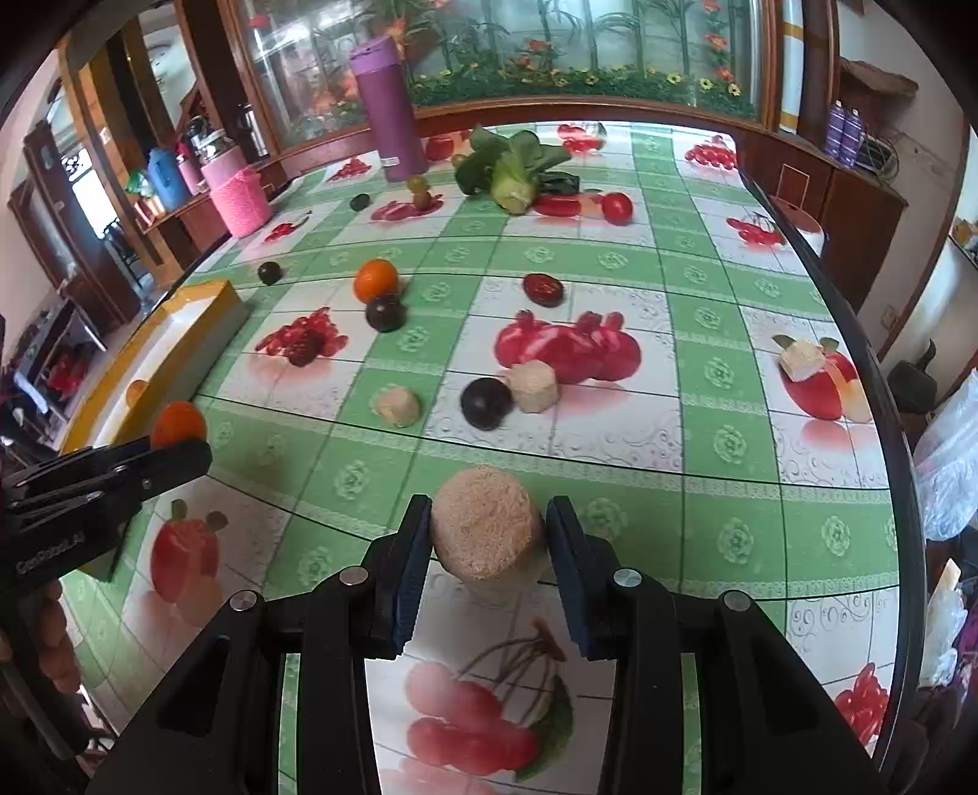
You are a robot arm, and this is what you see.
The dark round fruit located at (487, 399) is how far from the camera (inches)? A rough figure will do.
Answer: The camera is 7 inches from the dark round fruit located at (487, 399).
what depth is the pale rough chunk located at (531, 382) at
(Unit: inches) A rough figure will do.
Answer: I'd say 7 inches.
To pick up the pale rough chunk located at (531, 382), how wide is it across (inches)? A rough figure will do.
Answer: 1 inch wide.
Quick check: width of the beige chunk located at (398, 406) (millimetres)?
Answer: Around 24 millimetres, I'd say.
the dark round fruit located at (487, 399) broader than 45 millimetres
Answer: no
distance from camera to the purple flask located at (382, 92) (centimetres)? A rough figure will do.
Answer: About 34 centimetres.
